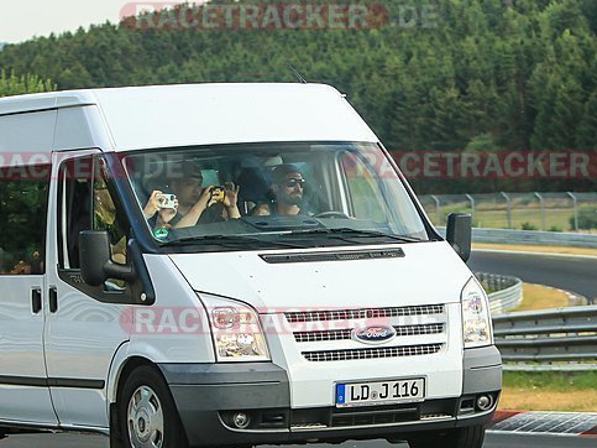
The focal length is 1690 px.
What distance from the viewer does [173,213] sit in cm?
1044

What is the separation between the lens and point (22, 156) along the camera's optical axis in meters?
11.8

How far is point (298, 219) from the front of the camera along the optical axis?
1059 cm

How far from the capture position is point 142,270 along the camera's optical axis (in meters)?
10.1

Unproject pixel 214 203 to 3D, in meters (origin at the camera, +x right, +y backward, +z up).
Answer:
(-0.52, -10.50, 0.13)

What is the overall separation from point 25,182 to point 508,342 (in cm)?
1273

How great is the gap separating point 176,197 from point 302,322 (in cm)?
132

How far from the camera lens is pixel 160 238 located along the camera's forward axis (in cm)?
1025

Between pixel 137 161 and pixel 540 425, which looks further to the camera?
pixel 540 425

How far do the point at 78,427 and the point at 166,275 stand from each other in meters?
1.62

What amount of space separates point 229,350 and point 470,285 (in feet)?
5.19

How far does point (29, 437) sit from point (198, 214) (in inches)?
306

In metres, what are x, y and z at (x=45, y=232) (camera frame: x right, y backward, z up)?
(-1.72, -11.40, -0.05)

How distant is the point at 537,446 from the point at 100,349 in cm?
399

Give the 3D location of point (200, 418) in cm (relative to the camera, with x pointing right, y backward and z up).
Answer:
(-56, -969, -112)

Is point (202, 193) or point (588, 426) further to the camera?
point (588, 426)

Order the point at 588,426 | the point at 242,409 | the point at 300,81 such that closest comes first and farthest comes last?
the point at 242,409 → the point at 300,81 → the point at 588,426

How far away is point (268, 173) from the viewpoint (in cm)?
1074

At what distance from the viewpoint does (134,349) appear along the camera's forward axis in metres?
10.2

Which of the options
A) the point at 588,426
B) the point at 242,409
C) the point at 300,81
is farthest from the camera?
the point at 588,426

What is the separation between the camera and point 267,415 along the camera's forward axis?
32.1 ft

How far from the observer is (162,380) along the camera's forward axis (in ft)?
32.7

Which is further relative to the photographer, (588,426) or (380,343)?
(588,426)
